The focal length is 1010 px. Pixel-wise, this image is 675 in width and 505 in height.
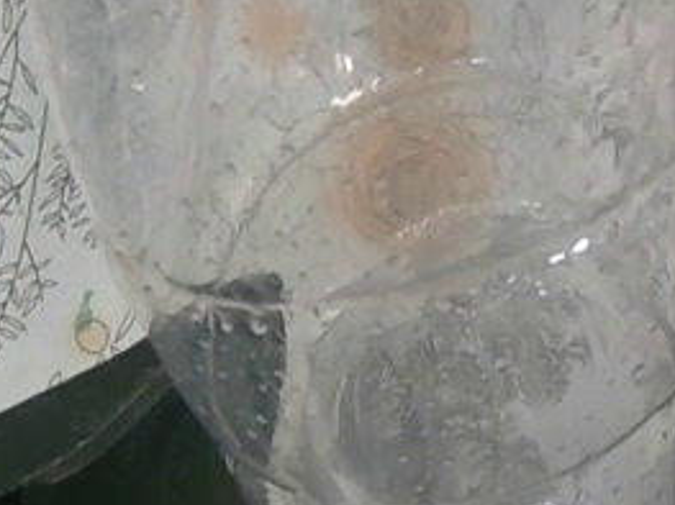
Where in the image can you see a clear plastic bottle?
[396, 152]

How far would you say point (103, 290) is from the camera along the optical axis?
0.26 m

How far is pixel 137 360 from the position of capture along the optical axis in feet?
0.38

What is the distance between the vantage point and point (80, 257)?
26.4cm

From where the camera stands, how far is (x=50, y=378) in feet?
0.87

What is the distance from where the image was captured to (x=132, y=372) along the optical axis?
11.2 centimetres
